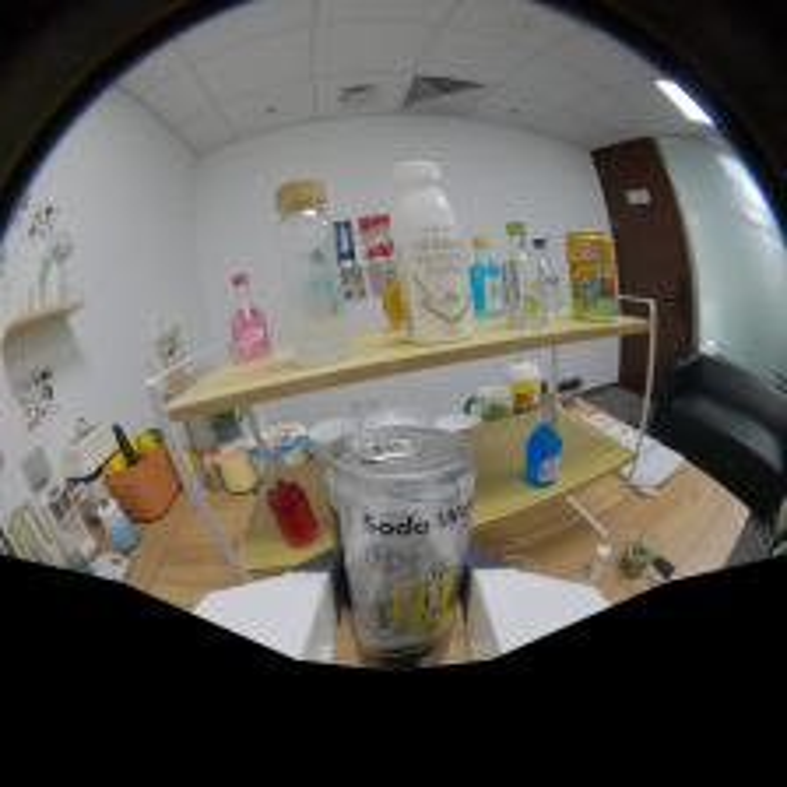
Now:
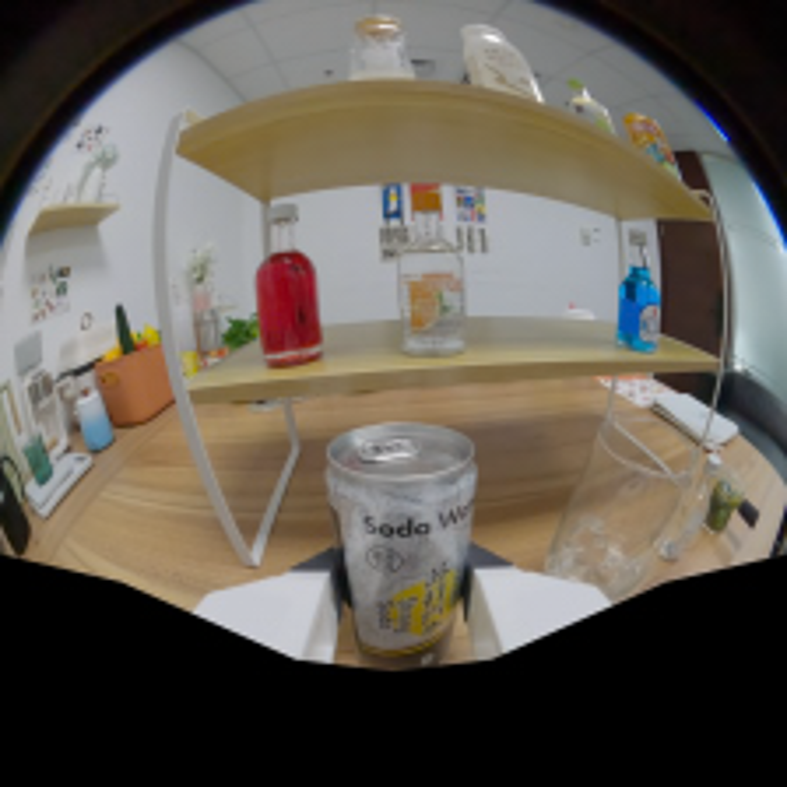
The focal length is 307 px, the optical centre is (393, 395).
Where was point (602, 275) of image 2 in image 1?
[556, 282]
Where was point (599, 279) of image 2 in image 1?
[553, 286]
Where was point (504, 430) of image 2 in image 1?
hidden
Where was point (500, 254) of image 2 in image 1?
hidden
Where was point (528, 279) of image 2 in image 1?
hidden
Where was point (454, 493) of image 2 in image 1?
moved
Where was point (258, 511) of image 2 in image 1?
hidden
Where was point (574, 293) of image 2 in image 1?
hidden
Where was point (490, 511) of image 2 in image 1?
hidden
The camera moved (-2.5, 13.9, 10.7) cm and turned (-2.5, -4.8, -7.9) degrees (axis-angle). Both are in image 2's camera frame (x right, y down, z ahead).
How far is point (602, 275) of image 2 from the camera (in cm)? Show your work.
Match in image 1: (556, 282)
Lens distortion: too large to triangulate
Estimated depth: about 185.5 cm
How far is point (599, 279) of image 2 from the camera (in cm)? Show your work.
Match in image 1: (553, 286)
Lens distortion: too large to triangulate
Estimated depth: about 186.5 cm
